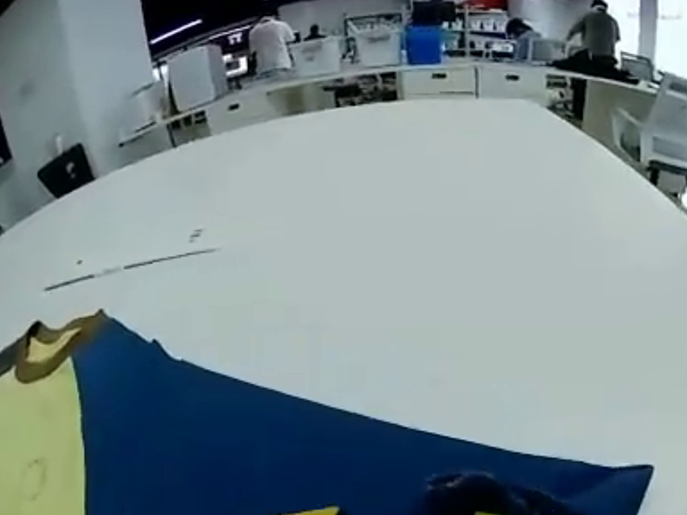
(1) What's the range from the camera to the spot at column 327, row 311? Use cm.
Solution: ~23.2 cm.
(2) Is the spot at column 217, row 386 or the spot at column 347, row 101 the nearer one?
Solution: The spot at column 217, row 386.
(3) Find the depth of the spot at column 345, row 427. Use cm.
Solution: ~15.6 cm.
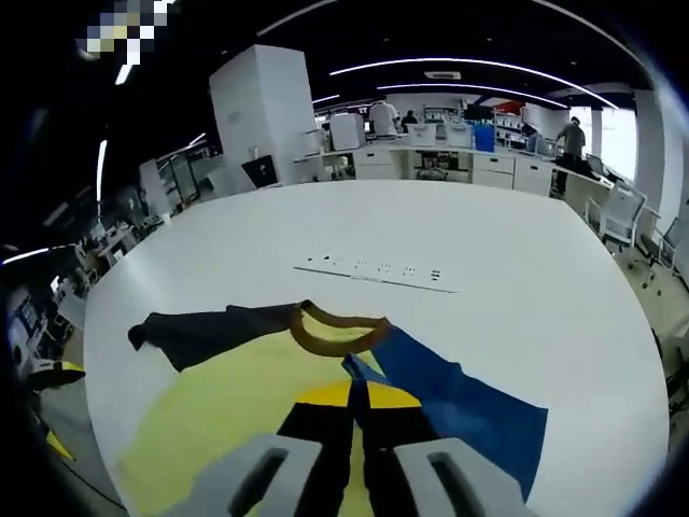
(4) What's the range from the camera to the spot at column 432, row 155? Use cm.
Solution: ~368.2 cm.
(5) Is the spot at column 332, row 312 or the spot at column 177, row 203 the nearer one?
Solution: The spot at column 332, row 312.
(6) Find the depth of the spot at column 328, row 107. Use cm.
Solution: ~503.6 cm.
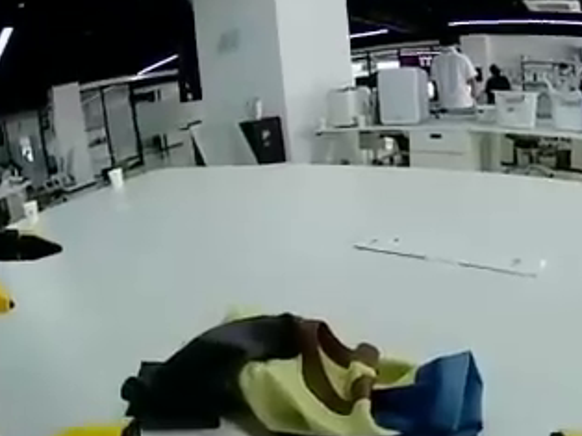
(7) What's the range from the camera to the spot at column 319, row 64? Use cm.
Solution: ~313.2 cm.
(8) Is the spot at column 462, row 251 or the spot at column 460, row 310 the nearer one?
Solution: The spot at column 460, row 310.
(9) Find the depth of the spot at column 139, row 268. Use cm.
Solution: ~67.7 cm.
